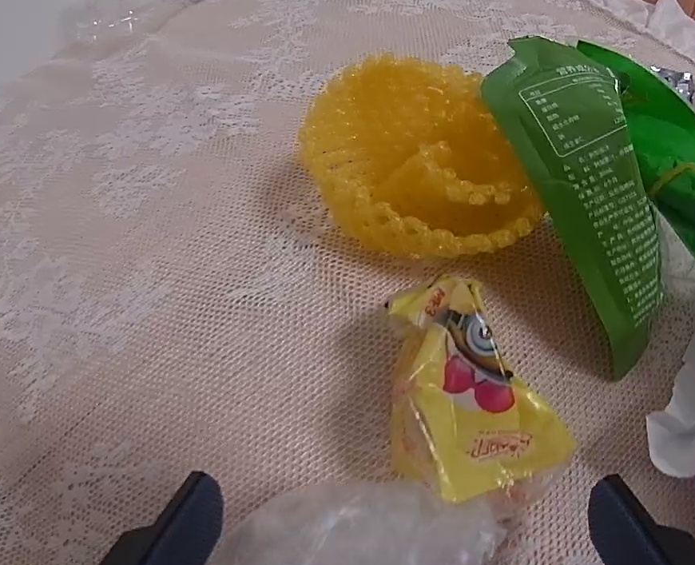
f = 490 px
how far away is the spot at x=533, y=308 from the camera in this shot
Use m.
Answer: around 0.160 metres
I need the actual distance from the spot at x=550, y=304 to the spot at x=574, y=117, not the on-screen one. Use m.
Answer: around 0.067 metres
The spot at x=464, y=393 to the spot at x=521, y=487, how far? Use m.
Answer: around 0.034 metres
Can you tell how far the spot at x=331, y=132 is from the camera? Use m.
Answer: around 0.158 metres
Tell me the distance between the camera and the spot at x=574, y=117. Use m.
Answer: around 0.127 metres
